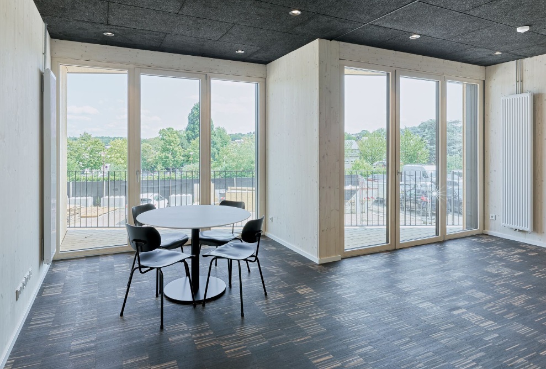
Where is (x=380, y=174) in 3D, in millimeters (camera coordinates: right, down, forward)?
(1534, -138, 5020)

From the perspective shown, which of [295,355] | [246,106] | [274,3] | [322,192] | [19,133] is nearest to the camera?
[295,355]

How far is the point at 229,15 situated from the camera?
3.65 m

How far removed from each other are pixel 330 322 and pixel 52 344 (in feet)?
6.73

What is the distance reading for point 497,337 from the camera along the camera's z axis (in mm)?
2580

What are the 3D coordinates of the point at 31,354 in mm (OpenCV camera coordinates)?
(-1611, 1135, 2348)

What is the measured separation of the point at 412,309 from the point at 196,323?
6.02ft

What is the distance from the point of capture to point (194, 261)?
340cm

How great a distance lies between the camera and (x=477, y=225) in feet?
19.7

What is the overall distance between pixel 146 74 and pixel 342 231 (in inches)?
137

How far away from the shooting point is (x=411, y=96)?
17.1 feet

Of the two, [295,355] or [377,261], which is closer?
[295,355]

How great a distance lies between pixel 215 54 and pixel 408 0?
2.81 m

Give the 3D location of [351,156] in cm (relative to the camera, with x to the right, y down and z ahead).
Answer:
(107, -39, 481)

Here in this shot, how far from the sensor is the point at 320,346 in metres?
2.47

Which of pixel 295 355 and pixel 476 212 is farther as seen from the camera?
pixel 476 212

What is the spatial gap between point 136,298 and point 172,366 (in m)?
1.25

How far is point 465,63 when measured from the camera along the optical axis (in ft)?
18.6

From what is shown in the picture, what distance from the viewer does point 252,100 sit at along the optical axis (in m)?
5.78

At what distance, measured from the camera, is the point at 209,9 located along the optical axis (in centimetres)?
351

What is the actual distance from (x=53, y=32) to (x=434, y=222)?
19.1ft

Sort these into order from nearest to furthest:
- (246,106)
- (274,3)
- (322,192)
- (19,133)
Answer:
(19,133), (274,3), (322,192), (246,106)
